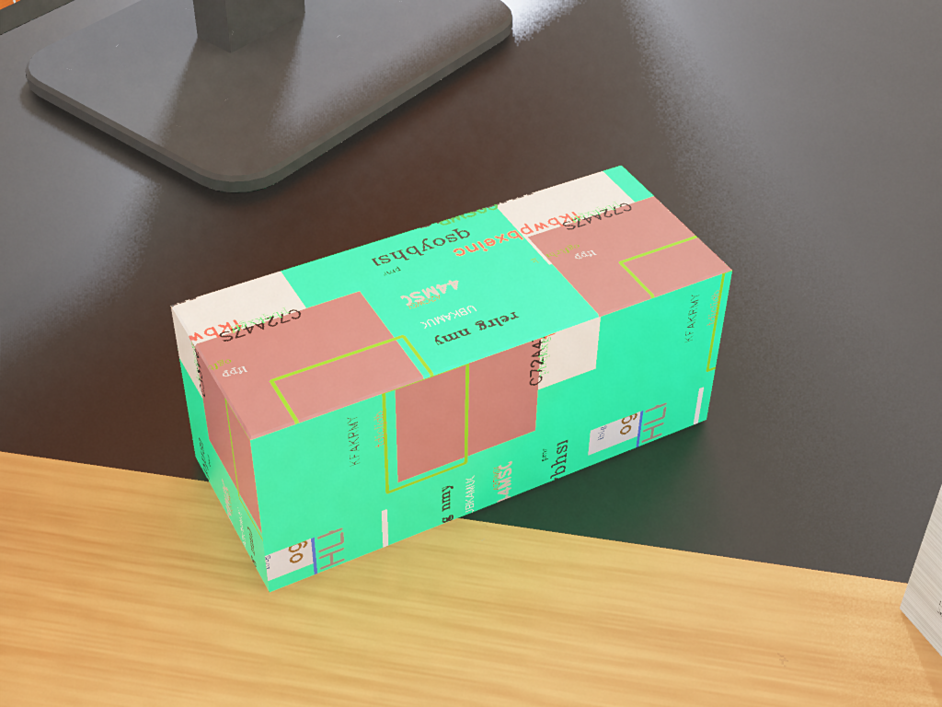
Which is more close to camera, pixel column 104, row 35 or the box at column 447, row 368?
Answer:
box at column 447, row 368
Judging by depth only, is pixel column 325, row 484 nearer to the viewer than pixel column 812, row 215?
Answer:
yes
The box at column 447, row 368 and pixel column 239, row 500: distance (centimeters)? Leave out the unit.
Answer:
8.7
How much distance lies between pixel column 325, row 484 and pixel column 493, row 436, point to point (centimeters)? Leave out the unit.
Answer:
6.4
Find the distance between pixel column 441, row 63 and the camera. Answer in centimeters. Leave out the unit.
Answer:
73.9
